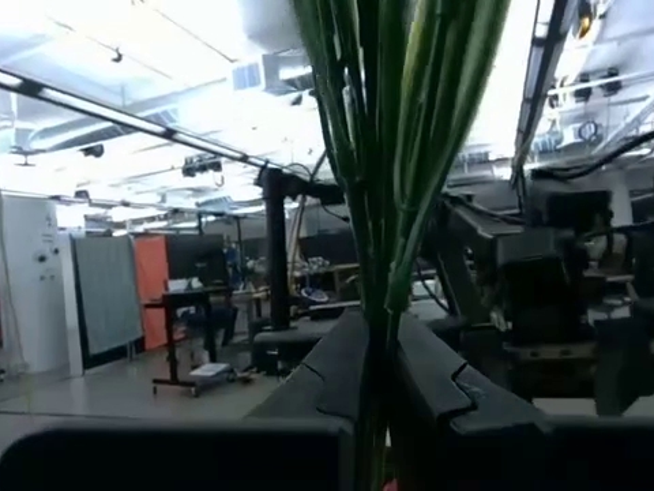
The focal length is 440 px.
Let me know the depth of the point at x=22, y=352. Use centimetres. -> It's 491.9 centimetres away.
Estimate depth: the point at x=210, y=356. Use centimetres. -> Approximately 456.5 centimetres.
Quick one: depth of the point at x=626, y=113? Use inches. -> The point at x=626, y=113 sits about 186.5 inches away.
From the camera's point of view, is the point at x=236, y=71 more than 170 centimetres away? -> yes
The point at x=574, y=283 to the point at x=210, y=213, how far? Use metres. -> Around 5.156 metres.
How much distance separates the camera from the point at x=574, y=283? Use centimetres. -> Its depth is about 31.4 centimetres.
